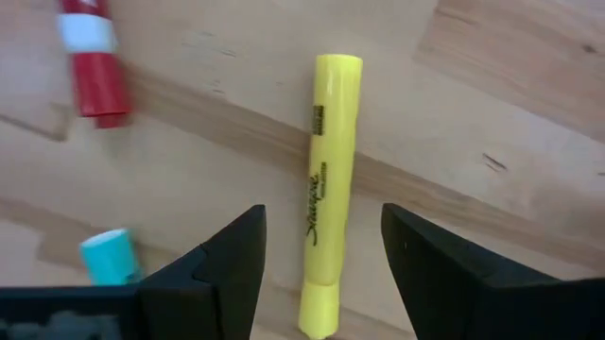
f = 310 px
hand move to the red-and-white marker near (90, 57): left: 0.091 meters, up: 0.054 meters, forward: 0.027 meters
the yellow marker near (325, 189) distance along gripper axis: 0.019 meters
jaw alignment to the yellow marker near (325, 189): left: 0.001 meters, up: 0.003 meters
